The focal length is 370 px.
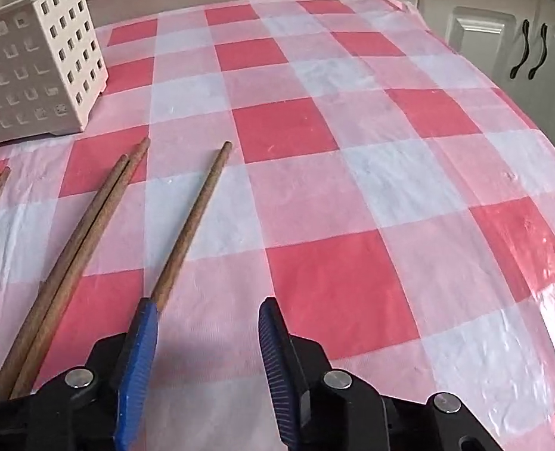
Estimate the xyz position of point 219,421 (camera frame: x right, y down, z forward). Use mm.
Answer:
(-19, 72, 120)

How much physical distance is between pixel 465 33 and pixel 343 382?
63.3 cm

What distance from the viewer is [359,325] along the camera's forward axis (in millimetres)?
145

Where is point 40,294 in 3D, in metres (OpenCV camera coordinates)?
(-0.108, 0.033, 0.142)

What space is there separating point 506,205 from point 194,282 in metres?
0.177

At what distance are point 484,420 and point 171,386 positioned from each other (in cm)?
12.7

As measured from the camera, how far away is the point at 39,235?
171 mm

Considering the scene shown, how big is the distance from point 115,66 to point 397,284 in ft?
0.979

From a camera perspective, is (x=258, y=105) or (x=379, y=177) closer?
(x=379, y=177)

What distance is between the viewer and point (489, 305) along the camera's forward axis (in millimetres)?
148

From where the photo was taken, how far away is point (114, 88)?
0.266 metres

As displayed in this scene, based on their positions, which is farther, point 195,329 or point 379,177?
point 379,177

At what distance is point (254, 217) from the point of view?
179 mm

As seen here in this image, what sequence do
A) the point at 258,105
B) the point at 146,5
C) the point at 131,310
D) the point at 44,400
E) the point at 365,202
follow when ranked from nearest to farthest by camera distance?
the point at 44,400 → the point at 131,310 → the point at 365,202 → the point at 258,105 → the point at 146,5

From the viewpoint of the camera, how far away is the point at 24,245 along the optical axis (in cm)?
16.6

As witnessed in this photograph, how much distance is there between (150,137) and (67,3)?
0.385 ft

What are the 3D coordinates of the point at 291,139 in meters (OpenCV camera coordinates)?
(0.009, -0.051, 0.216)

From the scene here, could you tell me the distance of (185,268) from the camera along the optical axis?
0.527 ft

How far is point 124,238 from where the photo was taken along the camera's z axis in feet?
0.560

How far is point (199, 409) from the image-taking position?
12.2cm

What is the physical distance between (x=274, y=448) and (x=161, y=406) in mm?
45

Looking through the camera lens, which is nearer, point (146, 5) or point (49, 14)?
point (49, 14)

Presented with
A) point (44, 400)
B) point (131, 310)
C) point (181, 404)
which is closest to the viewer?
point (44, 400)
